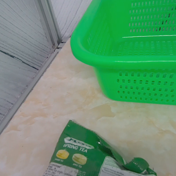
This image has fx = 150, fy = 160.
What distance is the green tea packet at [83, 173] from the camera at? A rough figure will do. 15 cm.
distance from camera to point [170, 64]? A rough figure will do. 15 cm.
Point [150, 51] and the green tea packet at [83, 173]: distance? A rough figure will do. 26 cm.
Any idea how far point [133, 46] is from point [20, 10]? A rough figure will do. 27 cm.
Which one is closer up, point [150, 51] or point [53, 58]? Point [150, 51].
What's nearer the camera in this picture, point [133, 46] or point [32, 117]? Point [32, 117].
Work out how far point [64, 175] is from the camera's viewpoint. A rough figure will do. 15 cm.
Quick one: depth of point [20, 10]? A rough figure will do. 35 cm.
